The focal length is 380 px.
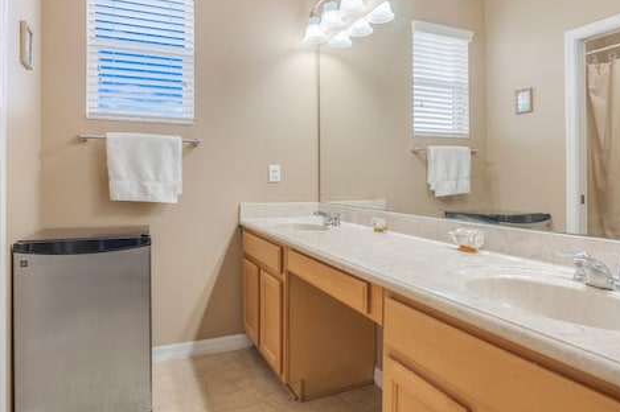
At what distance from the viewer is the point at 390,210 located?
6.59 ft

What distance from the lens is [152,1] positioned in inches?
84.9

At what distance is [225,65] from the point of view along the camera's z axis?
2.33 m

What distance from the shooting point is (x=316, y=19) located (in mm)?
2378

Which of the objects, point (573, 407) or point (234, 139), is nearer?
point (573, 407)

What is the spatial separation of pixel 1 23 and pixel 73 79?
711 mm

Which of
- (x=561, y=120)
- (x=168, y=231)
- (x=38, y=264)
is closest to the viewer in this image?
(x=561, y=120)

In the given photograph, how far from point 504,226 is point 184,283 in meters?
1.78

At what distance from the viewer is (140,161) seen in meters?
2.04

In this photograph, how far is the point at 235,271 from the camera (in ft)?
8.05

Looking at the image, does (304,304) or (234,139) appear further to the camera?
(234,139)

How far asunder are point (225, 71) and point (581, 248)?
202 centimetres

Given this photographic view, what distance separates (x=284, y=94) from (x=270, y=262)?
1.18 metres

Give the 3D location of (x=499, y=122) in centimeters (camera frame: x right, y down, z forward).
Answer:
(69, -31, 142)

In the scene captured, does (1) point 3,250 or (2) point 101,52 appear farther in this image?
(2) point 101,52

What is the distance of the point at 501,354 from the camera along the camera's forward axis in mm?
750

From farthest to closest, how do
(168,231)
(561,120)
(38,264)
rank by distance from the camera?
(168,231) > (38,264) > (561,120)

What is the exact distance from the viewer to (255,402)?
6.16ft

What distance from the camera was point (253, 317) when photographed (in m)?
2.27

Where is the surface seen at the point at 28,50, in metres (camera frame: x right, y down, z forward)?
(-1.28, -0.71, 1.61)

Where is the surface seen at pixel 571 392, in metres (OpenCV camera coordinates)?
(0.41, 0.29, 0.64)

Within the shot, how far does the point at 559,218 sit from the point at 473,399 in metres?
0.70

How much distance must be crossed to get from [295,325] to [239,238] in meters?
0.80
